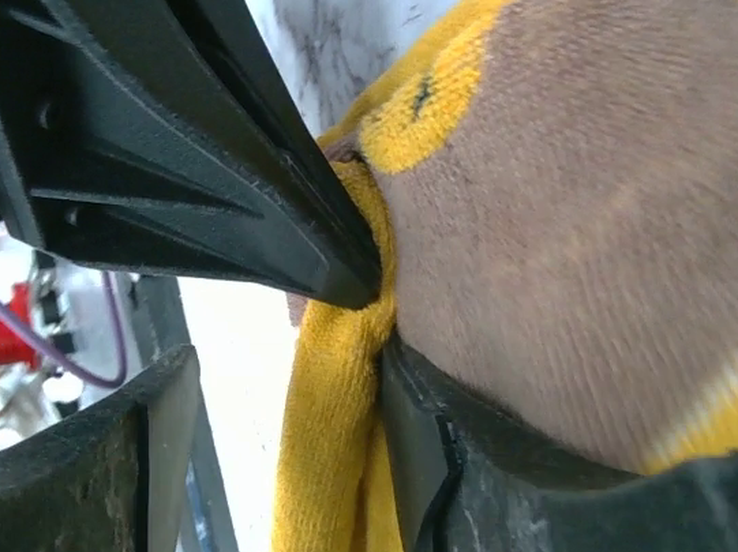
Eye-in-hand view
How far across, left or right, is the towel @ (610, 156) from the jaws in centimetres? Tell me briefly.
Should be 5.0 centimetres to the right.
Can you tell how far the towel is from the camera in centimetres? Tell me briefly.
The depth is 8.7 centimetres.
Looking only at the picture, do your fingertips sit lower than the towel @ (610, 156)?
Yes.
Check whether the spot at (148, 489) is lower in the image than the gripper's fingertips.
Yes.
